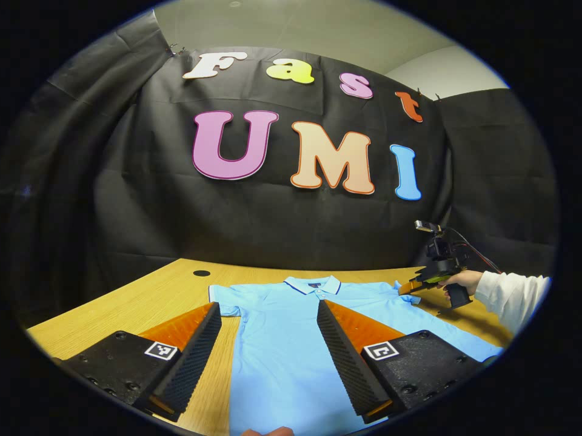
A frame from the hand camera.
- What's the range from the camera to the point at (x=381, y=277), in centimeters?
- 61.7 cm
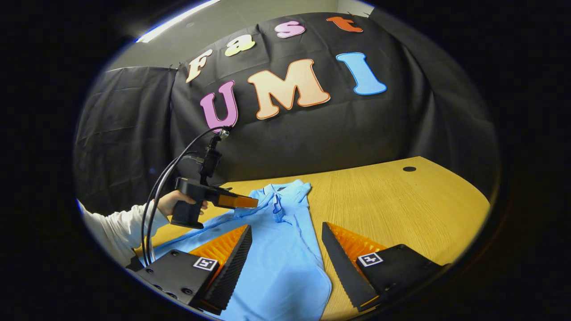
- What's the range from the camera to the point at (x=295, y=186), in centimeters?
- 50.8 cm
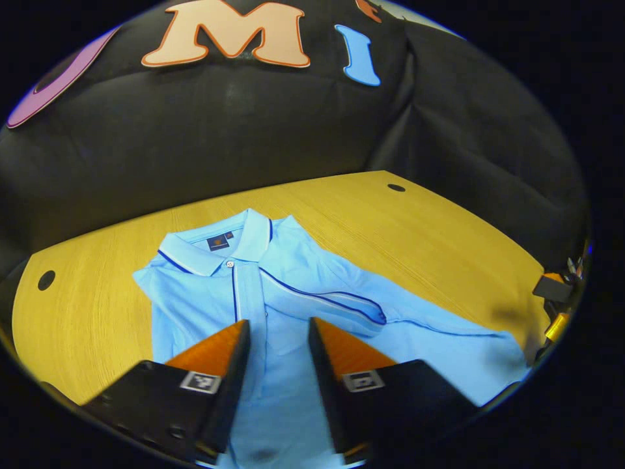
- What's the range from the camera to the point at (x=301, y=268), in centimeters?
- 23.9 cm
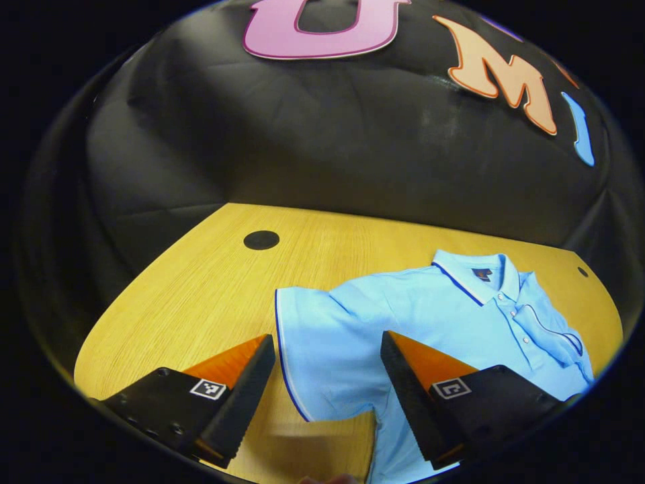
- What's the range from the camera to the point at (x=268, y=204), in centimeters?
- 40.8 cm
